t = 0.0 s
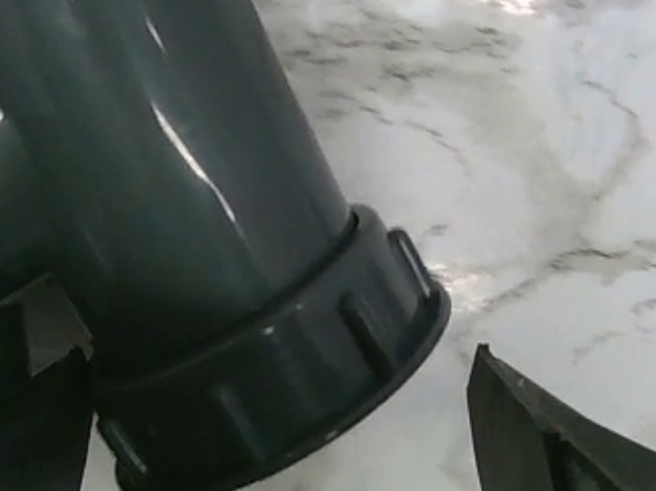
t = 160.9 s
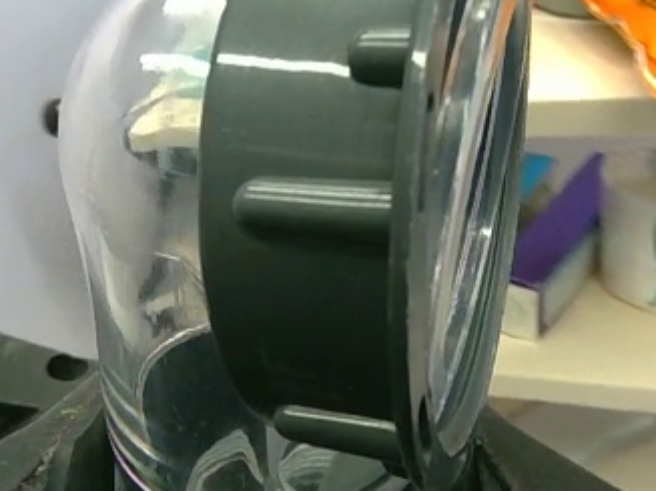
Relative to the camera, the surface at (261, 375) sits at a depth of 8.5 cm.
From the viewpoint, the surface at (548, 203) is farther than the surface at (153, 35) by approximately 51.0 cm.
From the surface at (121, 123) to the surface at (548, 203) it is 54.5 cm.
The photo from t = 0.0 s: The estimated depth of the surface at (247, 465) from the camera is 11.4 cm.
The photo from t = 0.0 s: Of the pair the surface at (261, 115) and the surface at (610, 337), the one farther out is the surface at (610, 337).
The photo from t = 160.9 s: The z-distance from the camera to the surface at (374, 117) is 7.6 cm.
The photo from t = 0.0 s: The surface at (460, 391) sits 19.8 cm from the camera.
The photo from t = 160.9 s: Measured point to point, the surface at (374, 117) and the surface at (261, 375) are 3.0 cm apart.
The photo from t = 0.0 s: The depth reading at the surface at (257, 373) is 11.2 cm.
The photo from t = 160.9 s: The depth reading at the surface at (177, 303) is 9.4 cm.
